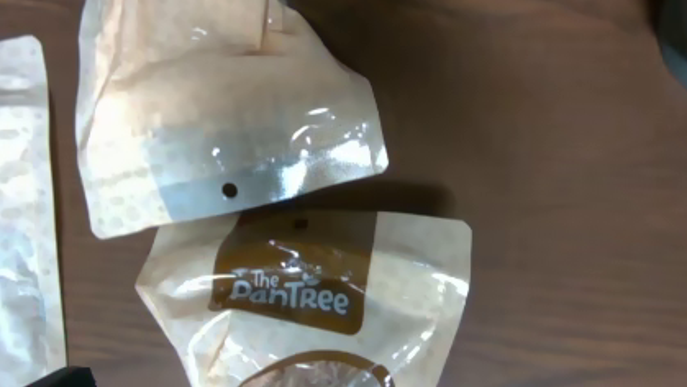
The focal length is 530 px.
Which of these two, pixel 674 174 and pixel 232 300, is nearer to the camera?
pixel 232 300

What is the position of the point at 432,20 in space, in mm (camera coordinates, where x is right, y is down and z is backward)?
(48, -93, -289)

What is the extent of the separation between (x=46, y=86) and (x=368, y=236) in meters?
0.185

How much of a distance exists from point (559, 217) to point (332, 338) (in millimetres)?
139

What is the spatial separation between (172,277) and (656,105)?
265mm

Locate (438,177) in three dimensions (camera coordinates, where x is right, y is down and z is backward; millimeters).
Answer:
(50, -8, -281)

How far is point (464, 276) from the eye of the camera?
0.773 ft

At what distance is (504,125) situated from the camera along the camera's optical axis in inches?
11.18

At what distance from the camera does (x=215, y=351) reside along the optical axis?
0.223 meters

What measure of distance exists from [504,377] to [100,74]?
25.5 cm

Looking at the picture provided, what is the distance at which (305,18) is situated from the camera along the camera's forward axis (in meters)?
0.288

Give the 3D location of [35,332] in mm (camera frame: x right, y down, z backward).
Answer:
(-150, 67, -257)

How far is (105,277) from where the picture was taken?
0.890 feet

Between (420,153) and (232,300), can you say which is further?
(420,153)

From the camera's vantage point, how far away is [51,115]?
10.95 inches

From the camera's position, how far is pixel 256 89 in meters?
0.245

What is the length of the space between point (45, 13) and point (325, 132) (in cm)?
16.7

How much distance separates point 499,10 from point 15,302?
0.288 meters

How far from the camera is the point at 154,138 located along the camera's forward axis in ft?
0.828

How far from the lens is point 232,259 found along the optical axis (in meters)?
0.238

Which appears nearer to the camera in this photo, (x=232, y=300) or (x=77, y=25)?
(x=232, y=300)
